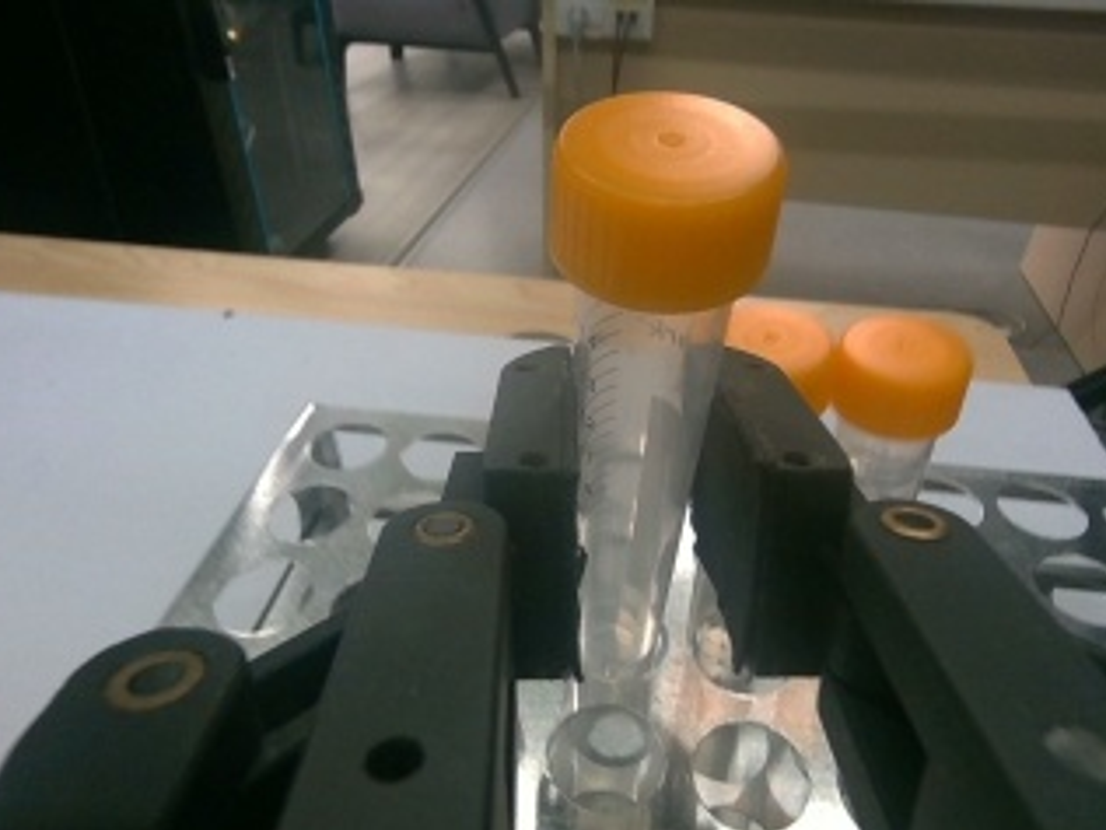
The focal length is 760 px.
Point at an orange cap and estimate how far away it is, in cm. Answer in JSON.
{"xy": [666, 166], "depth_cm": 5.5}
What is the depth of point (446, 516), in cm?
7.4
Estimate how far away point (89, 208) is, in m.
1.27
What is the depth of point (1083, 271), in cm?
165.7
